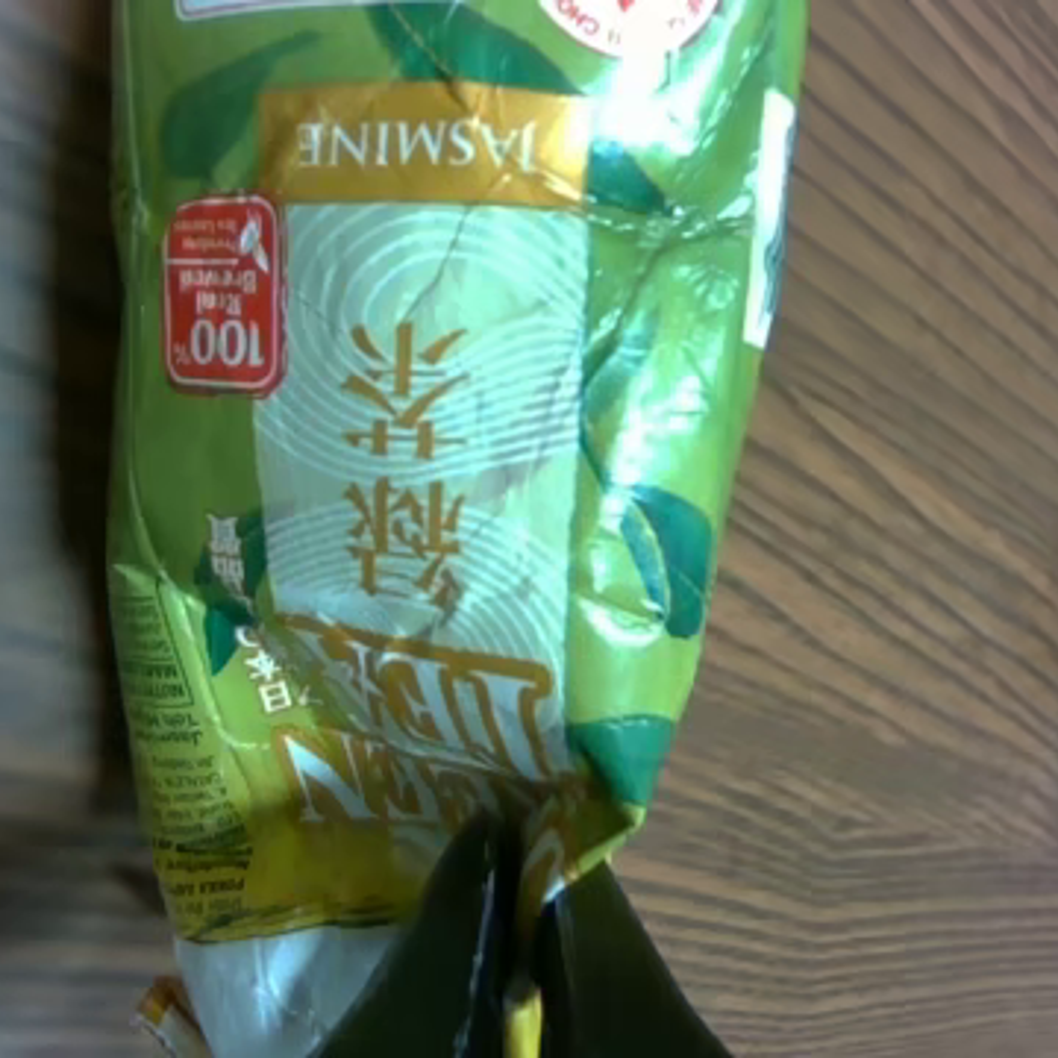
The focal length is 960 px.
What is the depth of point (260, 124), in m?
0.078
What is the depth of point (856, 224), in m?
0.184
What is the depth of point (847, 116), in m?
0.179
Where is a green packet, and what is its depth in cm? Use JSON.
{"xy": [454, 189], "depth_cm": 7.6}
